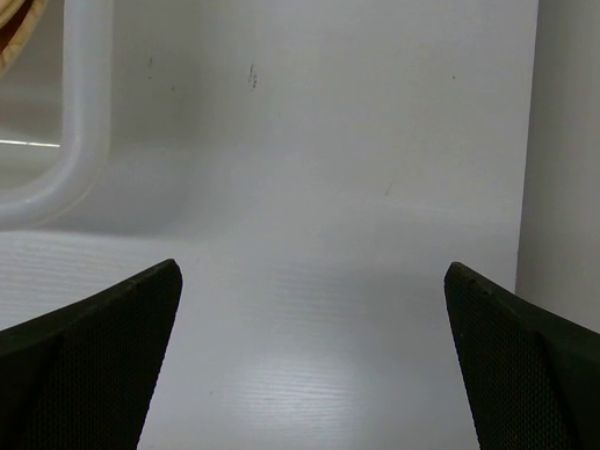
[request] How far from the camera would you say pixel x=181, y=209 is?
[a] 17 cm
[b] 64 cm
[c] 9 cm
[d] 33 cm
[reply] [d]
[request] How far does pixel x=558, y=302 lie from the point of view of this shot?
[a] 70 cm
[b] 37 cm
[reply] [b]
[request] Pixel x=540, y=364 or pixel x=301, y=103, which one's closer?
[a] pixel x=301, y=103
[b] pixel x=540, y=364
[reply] [b]
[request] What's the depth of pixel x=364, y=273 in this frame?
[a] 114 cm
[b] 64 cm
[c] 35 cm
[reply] [c]
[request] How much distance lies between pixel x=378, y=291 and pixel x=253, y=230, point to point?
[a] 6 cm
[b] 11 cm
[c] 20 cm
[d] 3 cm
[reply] [b]
